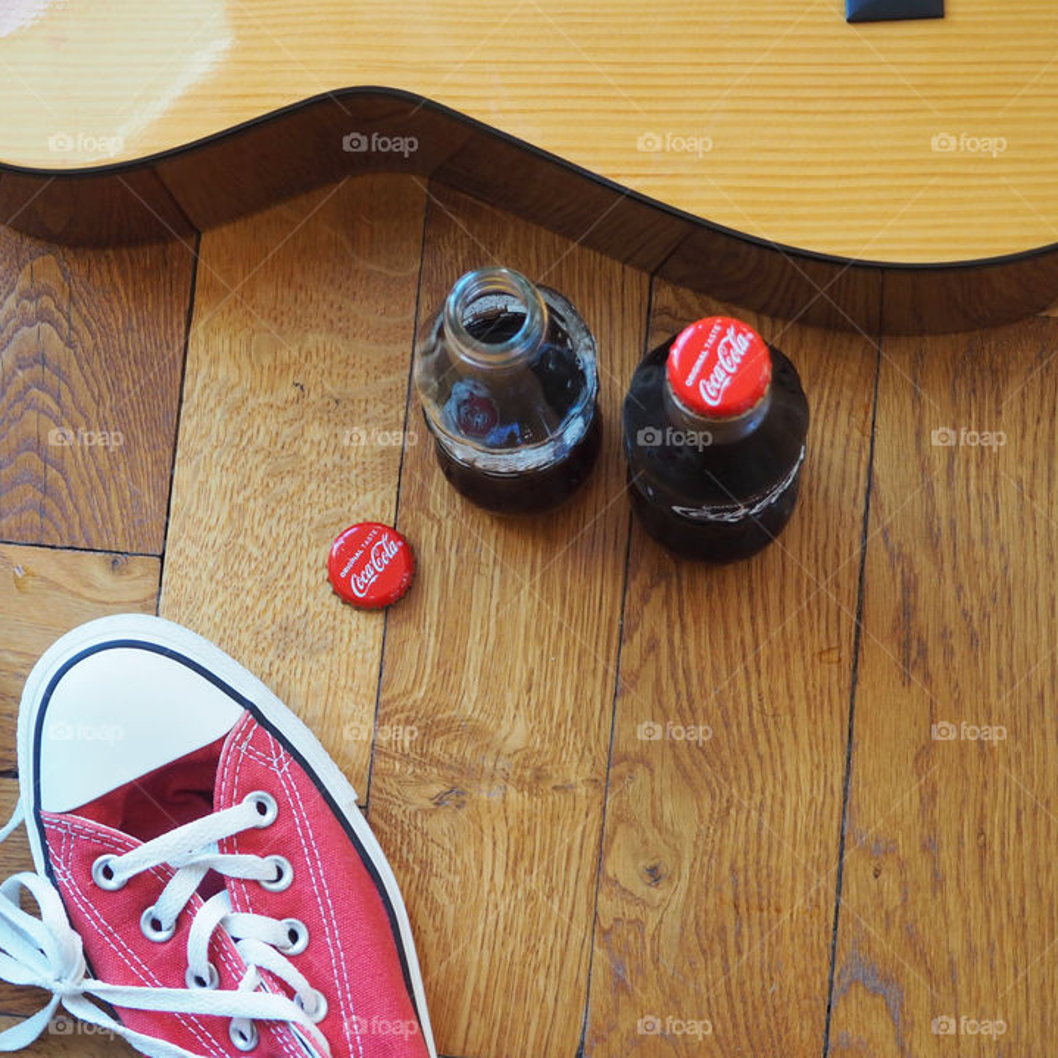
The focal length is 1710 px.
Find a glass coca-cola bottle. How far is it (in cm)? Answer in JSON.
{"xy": [509, 392], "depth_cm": 49.5}
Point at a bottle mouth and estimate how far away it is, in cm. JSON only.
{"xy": [490, 306], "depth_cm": 49.6}
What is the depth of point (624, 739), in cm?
58.6
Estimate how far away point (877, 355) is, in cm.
59.0
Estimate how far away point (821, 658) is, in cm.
58.4
